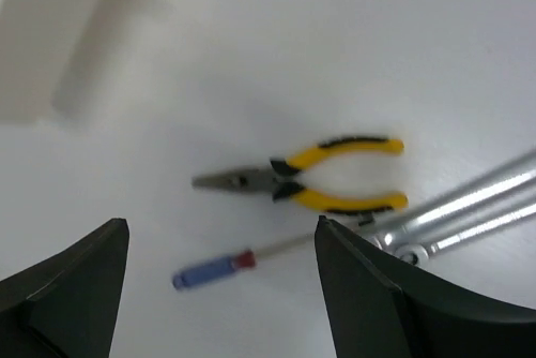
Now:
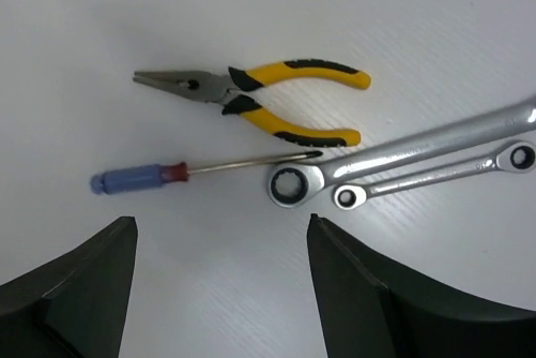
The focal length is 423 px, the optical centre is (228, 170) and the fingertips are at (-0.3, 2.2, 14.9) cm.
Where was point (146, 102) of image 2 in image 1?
[208, 203]
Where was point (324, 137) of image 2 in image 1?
[371, 206]
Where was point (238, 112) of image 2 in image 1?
[285, 196]
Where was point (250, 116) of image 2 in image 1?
[298, 198]
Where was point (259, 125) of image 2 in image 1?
[308, 205]
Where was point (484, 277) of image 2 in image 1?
out of view
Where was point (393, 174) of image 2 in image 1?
[451, 227]
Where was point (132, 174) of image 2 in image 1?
[206, 267]
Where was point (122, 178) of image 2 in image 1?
[198, 273]
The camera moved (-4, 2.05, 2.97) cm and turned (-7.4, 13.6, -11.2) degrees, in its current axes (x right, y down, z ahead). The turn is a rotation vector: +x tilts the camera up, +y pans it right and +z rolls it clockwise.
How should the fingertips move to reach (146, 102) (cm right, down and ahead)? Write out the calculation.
Match in image 1: (208, 203)
Lens distortion: small
With the camera's turn undone = (208, 203) rotated by (7.4, -13.6, 11.2) degrees = (104, 134)
Parallax in x = 104 - 146 = -42 px
Pixels from centre = 104 - 228 = -124 px
Depth = (focal length * move right - pixels from centre * move ahead) / parallax = (423 * (-4) - (-124) * 2.97) / (-42) = (-1692 - (-368.28)) / (-42) = -1323.72 / (-42) = 31.5 cm
Right of the camera = (x - centre x) * depth / focal length = (146 - 228) * 31.5 / 423 = -6.1 cm
Down from the camera = (y - centre y) * depth / focal length = (102 - 170) * 31.5 / 423 = -5.1 cm
From the fingertips = (right, down, depth) - fingertips = (-6.1, -5.1, 31.5) - (-0.3, 2.2, 14.9) = (-5.8, -7.3, 16.6) cm
Between the fingers? no
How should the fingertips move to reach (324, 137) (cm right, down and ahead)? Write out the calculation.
Match in image 1: (371, 206)
Lens distortion: small
With the camera's turn undone = (371, 206) rotated by (7.4, -13.6, 11.2) degrees = (262, 167)
Parallax in x = 262 - 324 = -62 px
Pixels from centre = 262 - 228 = 34 px
Depth = (focal length * move right - pixels from centre * move ahead) / parallax = (423 * (-4) - 34 * 2.97) / (-62) = (-1692 - 100.98) / (-62) = -1792.98 / (-62) = 28.9 cm
Right of the camera = (x - centre x) * depth / focal length = (324 - 228) * 28.9 / 423 = 6.6 cm
Down from the camera = (y - centre y) * depth / focal length = (137 - 170) * 28.9 / 423 = -2.3 cm
From the fingertips = (right, down, depth) - fingertips = (6.6, -2.3, 28.9) - (-0.3, 2.2, 14.9) = (6.9, -4.5, 14.0) cm
Between the fingers? no
